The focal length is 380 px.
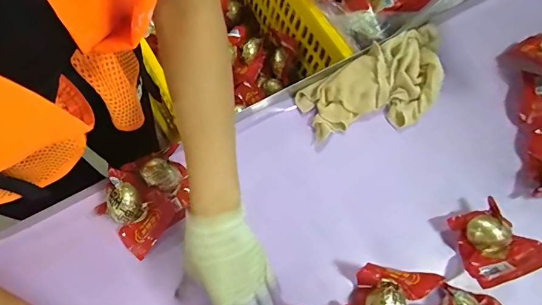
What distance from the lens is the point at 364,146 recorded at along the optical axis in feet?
2.627

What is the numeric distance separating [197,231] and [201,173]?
0.060m

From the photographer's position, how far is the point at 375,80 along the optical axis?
1.978 ft

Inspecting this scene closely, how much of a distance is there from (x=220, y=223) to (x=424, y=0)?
55.8 centimetres

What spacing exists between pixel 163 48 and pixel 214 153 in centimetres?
11.3

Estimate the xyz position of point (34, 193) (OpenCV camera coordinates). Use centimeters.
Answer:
(-29.1, 4.9, 42.5)

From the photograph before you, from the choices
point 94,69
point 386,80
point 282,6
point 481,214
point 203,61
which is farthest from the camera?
point 282,6

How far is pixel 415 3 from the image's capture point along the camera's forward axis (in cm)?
72.2

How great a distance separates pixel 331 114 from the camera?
603 mm

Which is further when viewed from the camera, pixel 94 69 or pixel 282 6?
pixel 282 6

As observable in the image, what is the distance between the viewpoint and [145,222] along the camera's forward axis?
496 millimetres

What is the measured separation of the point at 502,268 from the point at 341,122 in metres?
0.279

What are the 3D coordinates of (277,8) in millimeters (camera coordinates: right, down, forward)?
(4, -277, 774)

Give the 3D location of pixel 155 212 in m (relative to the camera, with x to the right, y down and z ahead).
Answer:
(-0.156, 0.081, 0.492)

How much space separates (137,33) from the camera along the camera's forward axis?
30.0 centimetres

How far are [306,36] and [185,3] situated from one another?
42.8 cm

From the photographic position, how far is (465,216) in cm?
56.9

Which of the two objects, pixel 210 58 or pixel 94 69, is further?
pixel 94 69

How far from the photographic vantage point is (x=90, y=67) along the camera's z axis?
389 mm

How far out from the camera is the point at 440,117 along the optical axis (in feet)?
2.401

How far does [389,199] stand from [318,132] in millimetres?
247

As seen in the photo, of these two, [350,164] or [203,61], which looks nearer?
[203,61]

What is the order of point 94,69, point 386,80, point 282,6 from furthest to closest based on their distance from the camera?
point 282,6, point 386,80, point 94,69
